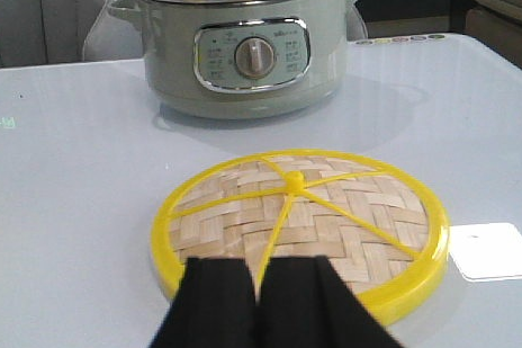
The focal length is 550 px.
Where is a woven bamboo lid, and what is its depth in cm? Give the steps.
Location: (347, 207)
Edge pixels: (159, 211), (446, 249)
Span in pixels = √((446 − 159)² + (249 − 211)²) = 290 px
Physical span ≈ 21.2 cm
Depth = focal length × physical span ÷ span in pixels = 550 × 21.2 ÷ 290 = 40.2 cm
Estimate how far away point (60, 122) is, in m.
0.662
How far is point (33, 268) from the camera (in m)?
0.415
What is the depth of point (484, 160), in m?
0.518
